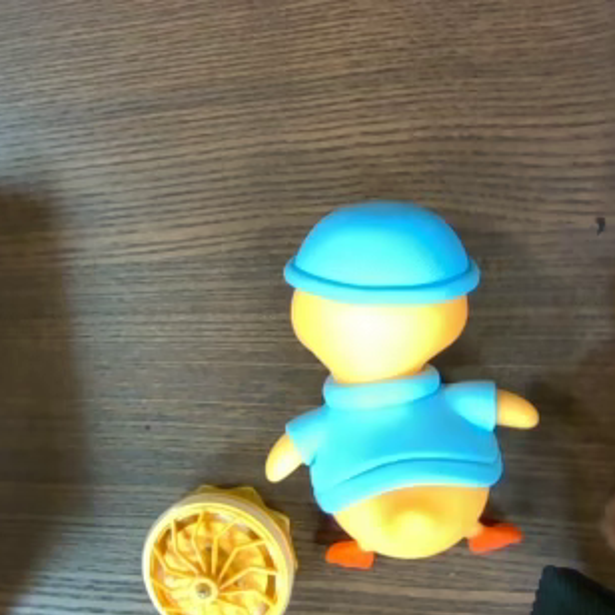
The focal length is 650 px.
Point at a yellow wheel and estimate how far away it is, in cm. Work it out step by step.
Position in the image: (218, 562)
Edge pixels: (144, 566), (294, 566)
Apparent span = 294 - 144 = 150 px
Physical span ≈ 5.0 cm
Depth = focal length * physical span / apparent span = 650 * 5.0 / 150 = 21.7 cm
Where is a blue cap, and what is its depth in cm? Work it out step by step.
Position in the image: (384, 256)
Edge pixels: (298, 252), (464, 252)
Apparent span = 464 - 298 = 166 px
Physical span ≈ 4.5 cm
Depth = focal length * physical span / apparent span = 650 * 4.5 / 166 = 17.6 cm
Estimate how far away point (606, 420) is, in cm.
20.3
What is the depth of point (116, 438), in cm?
24.3
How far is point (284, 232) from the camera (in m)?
0.222
